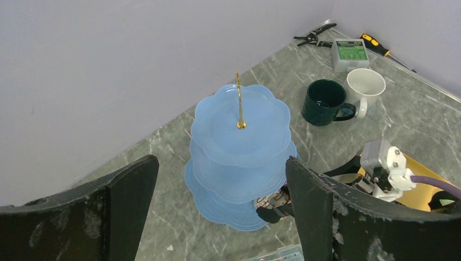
Q1. Find the true width of the white mug at (365, 82). (in inches) Round it. Digits only.
A1. 3

Q2. How wide must the gripper open to fit around the green label at (351, 49)? (in inches) Round it. Digits only.
A2. 3

Q3. How wide must the gripper open to fit around the dark-green mug at (325, 95)? (in inches) Round it. Digits only.
A3. 4

Q4. Given the green label at (351, 49) and the white mug at (365, 82), return the one farther from the camera.
A4. green label

